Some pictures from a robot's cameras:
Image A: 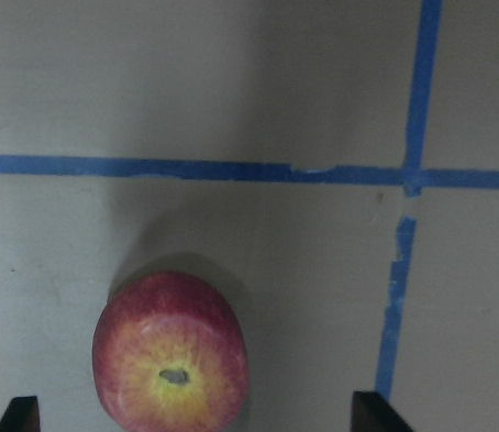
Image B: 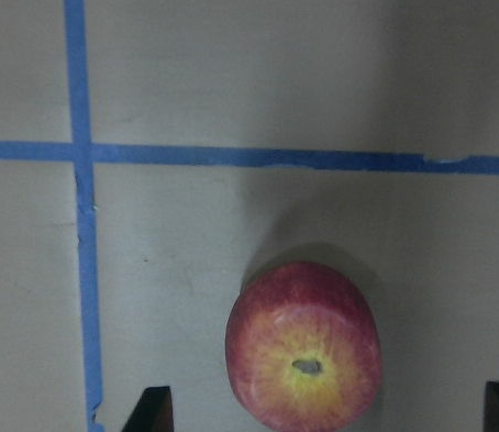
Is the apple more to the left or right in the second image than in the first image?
right
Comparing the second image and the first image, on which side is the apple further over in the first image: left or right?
left
